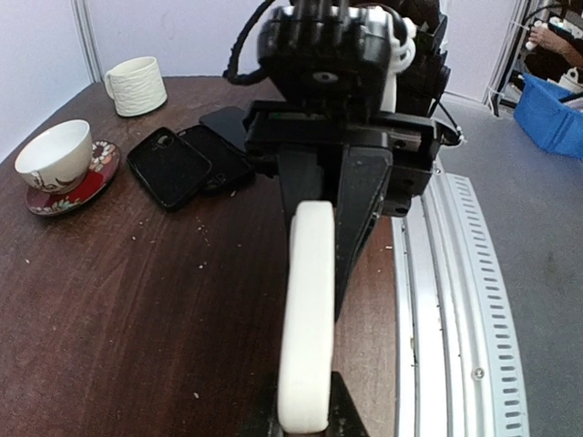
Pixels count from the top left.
How far are point (253,106) and point (463,138) from each other? Measure in millimetres. Answer in a sentence.
Answer: The distance from point (253,106) to point (463,138) is 445 millimeters.
Point (433,153) is less than 200 millimeters from camera, true? Yes or no?
Answer: Yes.
Camera-to-point (238,422) range? Measure in millimetres. Answer in a sentence.
Answer: The z-distance from the camera to point (238,422) is 192 millimeters.
I'd like the distance from the camera to point (337,43). Measure in millimetres. Answer in a sentence.
Answer: Point (337,43) is at a depth of 66 millimeters.
What's the depth of point (463,138) in this frame? Measure in millimetres. Answer in a sentence.
Answer: In camera coordinates, point (463,138) has a depth of 463 millimeters.
How far is point (433,153) located from point (238,422)? Measure in millimetres. Answer in a sentence.
Answer: The 3D distance between point (433,153) and point (238,422) comes to 219 millimeters.
For this image, determine the depth of point (253,106). Measure in millimetres. Answer in a sentence.
Answer: Point (253,106) sits 152 millimeters from the camera.
Given 700 millimeters, is point (215,190) nearer the camera than that? Yes or no?
Answer: Yes.
